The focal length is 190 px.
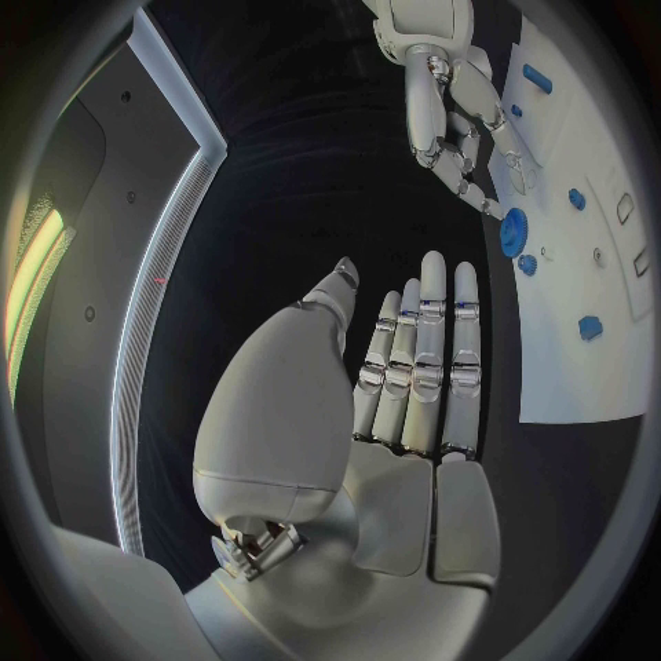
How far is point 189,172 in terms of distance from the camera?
0.876 m

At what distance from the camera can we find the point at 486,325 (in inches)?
10.77

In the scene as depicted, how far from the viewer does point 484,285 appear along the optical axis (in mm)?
294

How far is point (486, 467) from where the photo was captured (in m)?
0.210

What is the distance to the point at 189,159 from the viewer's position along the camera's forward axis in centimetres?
85.7

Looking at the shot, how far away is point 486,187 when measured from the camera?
28.1 cm

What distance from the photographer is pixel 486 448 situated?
0.219 m

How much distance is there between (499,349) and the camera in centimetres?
24.3

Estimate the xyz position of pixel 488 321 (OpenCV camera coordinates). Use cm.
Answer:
(27.9, -1.4, 27.3)

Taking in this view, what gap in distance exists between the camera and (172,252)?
874 mm
